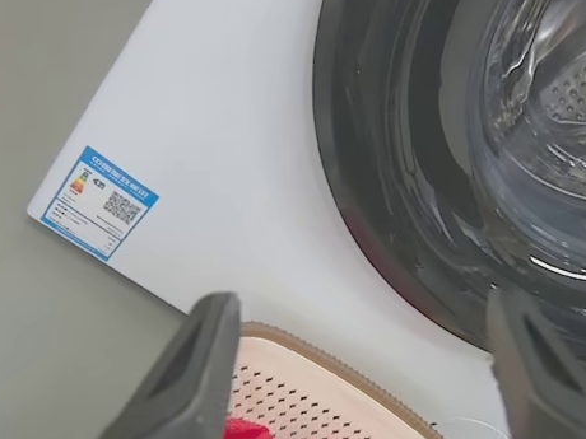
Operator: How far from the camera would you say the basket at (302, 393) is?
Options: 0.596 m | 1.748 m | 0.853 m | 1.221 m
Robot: 0.596 m
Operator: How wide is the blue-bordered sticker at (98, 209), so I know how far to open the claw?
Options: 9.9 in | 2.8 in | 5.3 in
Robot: 2.8 in
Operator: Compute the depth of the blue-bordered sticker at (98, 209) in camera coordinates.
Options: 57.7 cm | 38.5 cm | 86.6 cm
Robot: 57.7 cm
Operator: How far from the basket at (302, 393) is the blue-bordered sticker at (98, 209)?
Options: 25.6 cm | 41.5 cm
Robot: 25.6 cm
